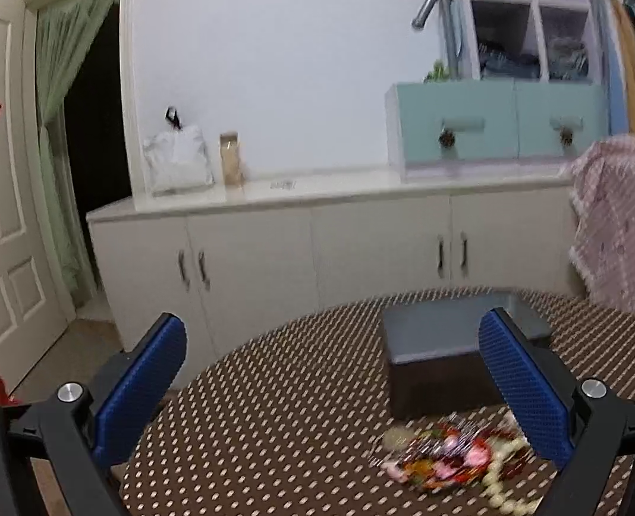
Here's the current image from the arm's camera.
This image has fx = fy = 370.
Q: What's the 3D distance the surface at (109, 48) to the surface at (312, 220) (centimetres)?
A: 154.3 cm.
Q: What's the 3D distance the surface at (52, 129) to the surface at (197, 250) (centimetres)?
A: 161.9 cm.
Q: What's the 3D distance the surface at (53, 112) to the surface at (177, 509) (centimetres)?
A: 218.2 cm.
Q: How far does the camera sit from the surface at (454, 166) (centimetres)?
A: 99.3 cm.
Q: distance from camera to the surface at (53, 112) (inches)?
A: 62.0 in.
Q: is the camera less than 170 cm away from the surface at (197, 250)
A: Yep.
